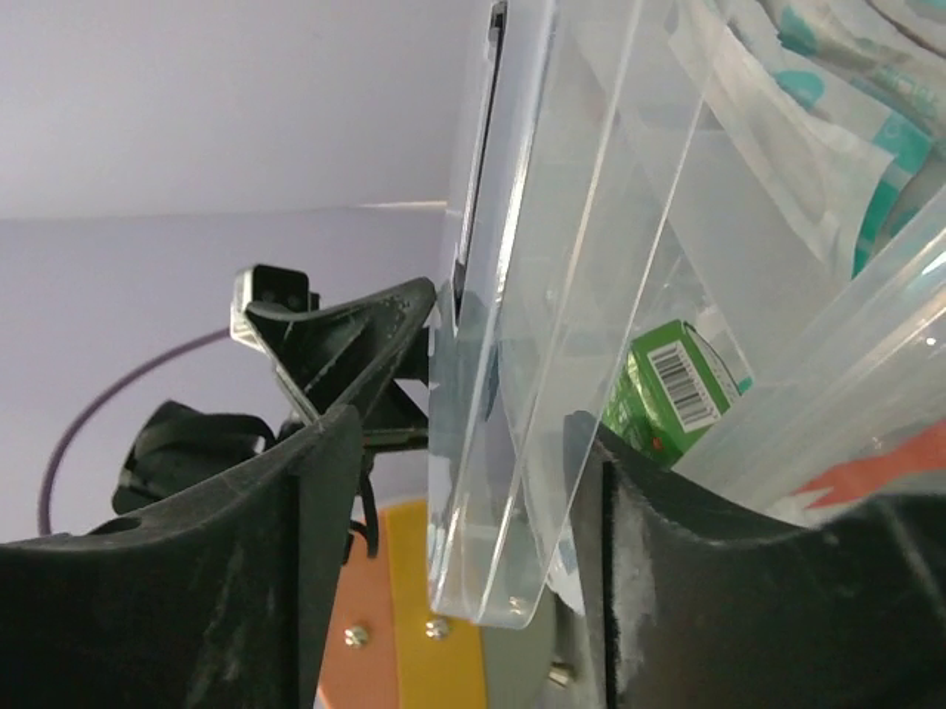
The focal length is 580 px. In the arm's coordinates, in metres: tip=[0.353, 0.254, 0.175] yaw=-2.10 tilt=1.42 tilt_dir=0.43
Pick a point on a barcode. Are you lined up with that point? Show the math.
Barcode: pixel (673, 387)
Spot straight below the gripper: (617, 406)
Offset right in the picture ≈ 0.012 m
Offset up in the picture ≈ 0.009 m
Picture right, in the arm's axes = (cos(yaw), sin(yaw)) = (cos(-2.10), sin(-2.10)) = (-0.505, -0.863)
Picture up, in the arm's axes = (-sin(yaw), cos(yaw)) = (0.863, -0.505)
Move = offset right * picture right + offset up * picture up = 0.012 * (-0.505, -0.863) + 0.009 * (0.863, -0.505) = (0.002, -0.015) m
Target = tip + move = (0.353, 0.254) + (0.002, -0.015) = (0.355, 0.239) m
Length of the move = sqrt(0.002^2 + (-0.015)^2) = 0.015 m
Lined up (within 0.02 m)? 0.015 < 0.02, so yes
